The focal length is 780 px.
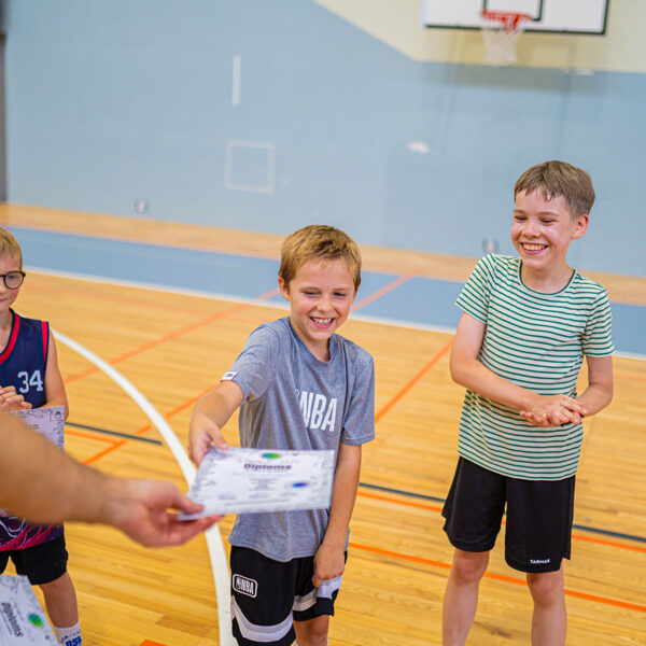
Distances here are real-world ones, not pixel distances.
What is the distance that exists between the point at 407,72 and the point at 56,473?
859 cm

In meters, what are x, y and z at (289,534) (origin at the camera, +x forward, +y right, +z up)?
(1.71, -0.07, -0.46)

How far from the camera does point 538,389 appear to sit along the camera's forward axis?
77.8 inches

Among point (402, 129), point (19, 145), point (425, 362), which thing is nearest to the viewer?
point (425, 362)

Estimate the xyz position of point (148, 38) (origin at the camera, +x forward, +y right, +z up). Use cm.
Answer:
(990, -222, 361)

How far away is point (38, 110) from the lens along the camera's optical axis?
418 inches

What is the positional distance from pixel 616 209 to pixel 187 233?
4987 mm

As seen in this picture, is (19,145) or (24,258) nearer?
(24,258)

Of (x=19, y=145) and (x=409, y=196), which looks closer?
(x=409, y=196)

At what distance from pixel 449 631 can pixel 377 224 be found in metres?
7.50

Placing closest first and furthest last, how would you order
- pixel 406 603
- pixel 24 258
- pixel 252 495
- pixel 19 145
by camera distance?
pixel 252 495
pixel 406 603
pixel 24 258
pixel 19 145

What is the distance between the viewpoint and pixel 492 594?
262 centimetres

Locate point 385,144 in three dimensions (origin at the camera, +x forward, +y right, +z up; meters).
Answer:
(9.19, 0.74, 2.09)

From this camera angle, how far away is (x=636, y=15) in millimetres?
8008

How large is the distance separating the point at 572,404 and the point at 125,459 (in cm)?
216

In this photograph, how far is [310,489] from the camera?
123 centimetres

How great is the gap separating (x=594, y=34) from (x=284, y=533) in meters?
7.69

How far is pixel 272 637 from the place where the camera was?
1.75m

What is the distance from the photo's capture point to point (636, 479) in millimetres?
3553

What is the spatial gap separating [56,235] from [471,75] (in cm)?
501

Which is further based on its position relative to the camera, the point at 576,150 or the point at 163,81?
the point at 163,81

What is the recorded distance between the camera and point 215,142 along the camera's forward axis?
32.3ft

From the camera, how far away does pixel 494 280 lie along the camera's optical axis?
204cm
